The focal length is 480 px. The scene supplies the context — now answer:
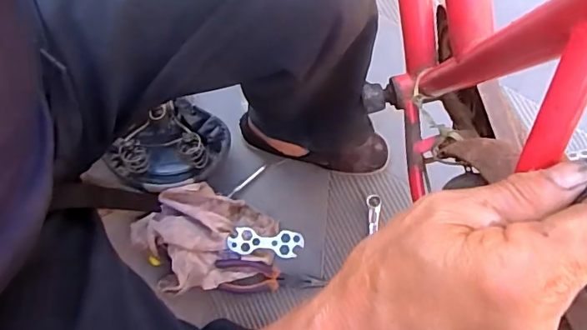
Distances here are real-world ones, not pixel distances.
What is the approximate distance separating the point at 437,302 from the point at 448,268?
0.048 ft

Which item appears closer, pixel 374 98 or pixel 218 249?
pixel 374 98

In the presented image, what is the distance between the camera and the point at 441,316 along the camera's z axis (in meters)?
0.185

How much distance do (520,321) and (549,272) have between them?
0.020m

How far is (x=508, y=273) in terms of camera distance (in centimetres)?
16.9

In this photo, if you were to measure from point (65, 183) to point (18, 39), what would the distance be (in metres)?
0.209

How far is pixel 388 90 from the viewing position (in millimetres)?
569

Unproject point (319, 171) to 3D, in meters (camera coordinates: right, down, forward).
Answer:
(0.046, 0.011, 0.837)

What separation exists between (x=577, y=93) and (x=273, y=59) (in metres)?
0.276

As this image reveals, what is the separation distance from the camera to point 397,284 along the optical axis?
0.634 ft

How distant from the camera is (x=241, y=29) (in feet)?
1.296

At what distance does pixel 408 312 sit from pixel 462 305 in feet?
0.073

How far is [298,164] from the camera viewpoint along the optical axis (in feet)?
2.752

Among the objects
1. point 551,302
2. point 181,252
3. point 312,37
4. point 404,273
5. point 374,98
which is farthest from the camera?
point 181,252

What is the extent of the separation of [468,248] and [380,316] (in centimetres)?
4.6

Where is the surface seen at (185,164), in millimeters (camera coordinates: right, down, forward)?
(-182, -1, 807)

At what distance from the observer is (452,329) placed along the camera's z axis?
0.186 metres

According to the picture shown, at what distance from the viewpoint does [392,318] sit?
7.68 inches

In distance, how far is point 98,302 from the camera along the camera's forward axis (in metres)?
0.367

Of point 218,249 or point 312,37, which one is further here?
point 218,249

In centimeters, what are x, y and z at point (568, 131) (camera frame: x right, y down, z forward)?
(11.8, -1.4, 20.6)

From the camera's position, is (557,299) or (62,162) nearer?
(557,299)

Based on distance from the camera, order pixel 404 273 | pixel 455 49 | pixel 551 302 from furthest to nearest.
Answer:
pixel 455 49
pixel 404 273
pixel 551 302
